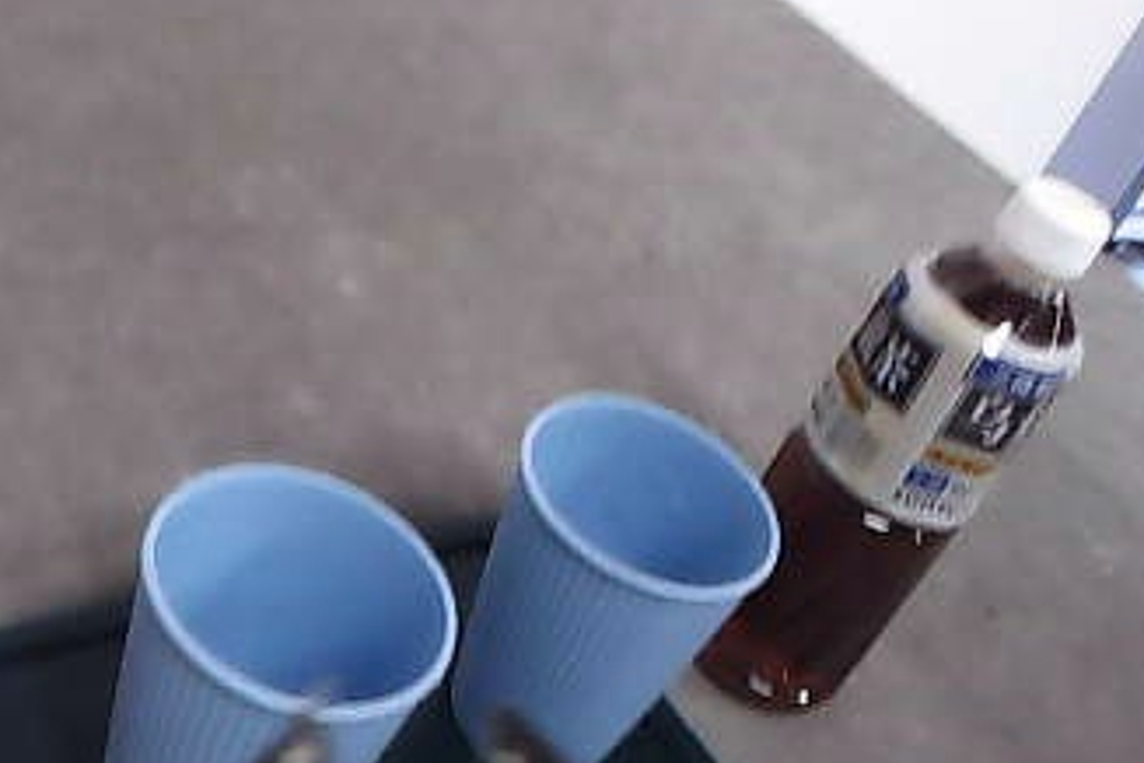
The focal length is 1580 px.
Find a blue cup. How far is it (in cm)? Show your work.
Location: (638, 530)
Opposite edges: (490, 552), (721, 621)
Apparent size = √((721 − 490)² + (621 − 552)²) = 241 px
True size ≈ 7.2 cm
Distance = focal length × true size / apparent size = 1580 × 7.2 / 241 = 47.2 cm
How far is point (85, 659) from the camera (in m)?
0.500
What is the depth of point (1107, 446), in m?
0.832
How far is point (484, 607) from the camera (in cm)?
50.2
